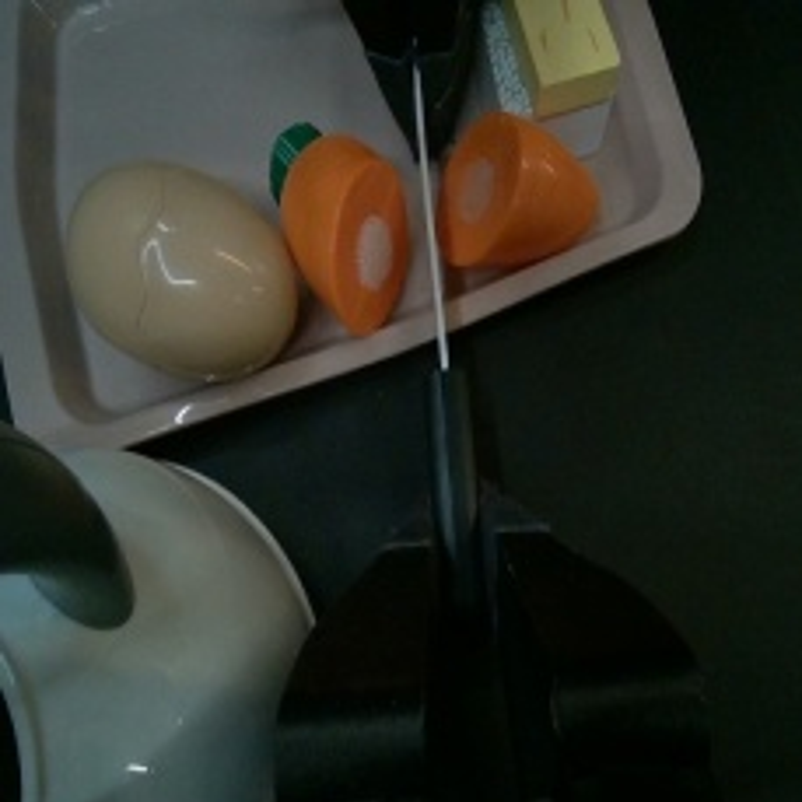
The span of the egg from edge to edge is 60 mm.
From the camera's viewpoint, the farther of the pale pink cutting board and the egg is the pale pink cutting board.
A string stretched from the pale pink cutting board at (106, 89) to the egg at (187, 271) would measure 98 mm.
